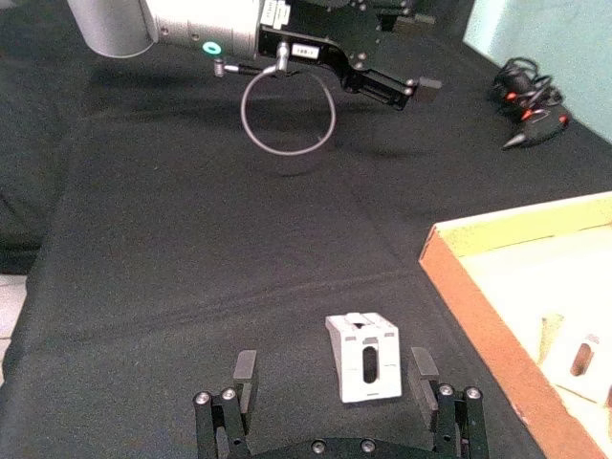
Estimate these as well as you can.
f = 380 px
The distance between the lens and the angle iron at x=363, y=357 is 0.217 m.
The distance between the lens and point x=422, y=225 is 0.321 m.
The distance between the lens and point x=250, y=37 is 0.286 m.
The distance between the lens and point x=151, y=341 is 0.228 m.
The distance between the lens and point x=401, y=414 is 0.212 m.
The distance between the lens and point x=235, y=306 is 0.251 m.
